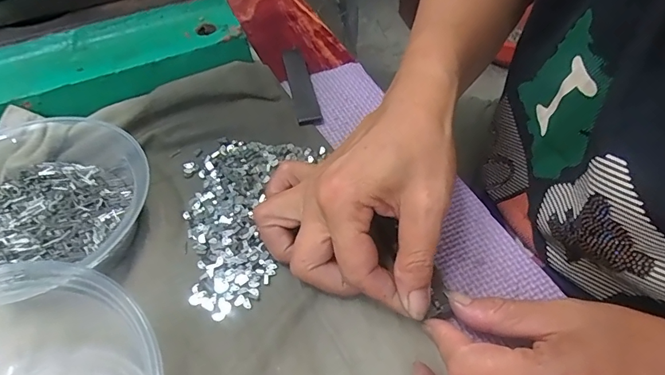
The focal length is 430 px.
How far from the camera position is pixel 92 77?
0.31 meters

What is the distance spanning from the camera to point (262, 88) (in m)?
0.34

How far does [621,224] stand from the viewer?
20.2 centimetres

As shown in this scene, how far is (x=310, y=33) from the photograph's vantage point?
0.43 m

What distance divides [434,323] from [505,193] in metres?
0.16

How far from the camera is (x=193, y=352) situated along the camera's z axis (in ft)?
0.73

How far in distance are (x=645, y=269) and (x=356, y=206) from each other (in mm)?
145

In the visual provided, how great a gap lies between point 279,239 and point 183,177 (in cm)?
9.9

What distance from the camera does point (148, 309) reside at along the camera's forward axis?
23.8 cm

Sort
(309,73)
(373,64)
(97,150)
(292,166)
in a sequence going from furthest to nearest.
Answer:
(373,64) > (309,73) > (97,150) > (292,166)

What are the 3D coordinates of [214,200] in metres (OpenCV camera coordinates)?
(-0.076, 0.009, 0.281)

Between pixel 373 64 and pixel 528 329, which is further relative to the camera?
pixel 373 64

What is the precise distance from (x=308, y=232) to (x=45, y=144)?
0.19 m

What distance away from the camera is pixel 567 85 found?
0.846 feet

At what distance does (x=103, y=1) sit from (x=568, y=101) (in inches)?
13.07

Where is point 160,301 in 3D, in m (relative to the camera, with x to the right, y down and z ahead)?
(-0.096, 0.065, 0.242)

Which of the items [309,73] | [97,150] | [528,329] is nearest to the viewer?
[528,329]

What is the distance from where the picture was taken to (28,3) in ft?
1.06

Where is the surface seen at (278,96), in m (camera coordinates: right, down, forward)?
(-0.041, -0.071, 0.345)

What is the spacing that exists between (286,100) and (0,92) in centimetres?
18.7

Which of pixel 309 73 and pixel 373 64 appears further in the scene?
pixel 373 64

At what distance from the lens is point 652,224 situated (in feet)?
0.60

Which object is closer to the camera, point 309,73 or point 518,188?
point 518,188
